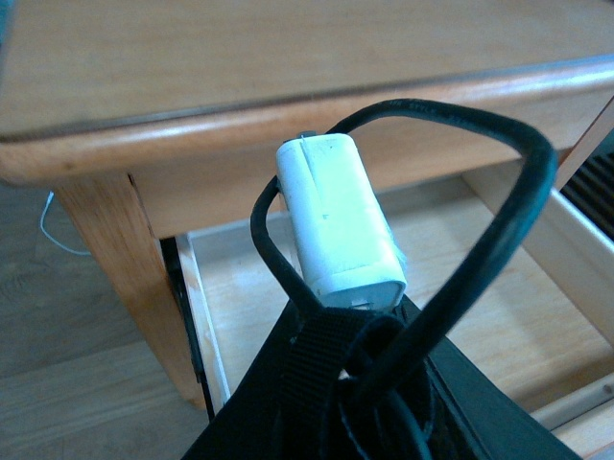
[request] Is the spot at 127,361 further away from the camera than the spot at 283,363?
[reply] yes
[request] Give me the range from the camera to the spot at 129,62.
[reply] approximately 21.4 cm
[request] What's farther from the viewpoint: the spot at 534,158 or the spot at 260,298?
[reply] the spot at 260,298
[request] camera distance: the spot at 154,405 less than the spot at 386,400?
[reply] no
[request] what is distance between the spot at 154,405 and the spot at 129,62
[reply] approximately 53.0 cm
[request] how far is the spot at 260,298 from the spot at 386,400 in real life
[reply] approximately 29.5 cm
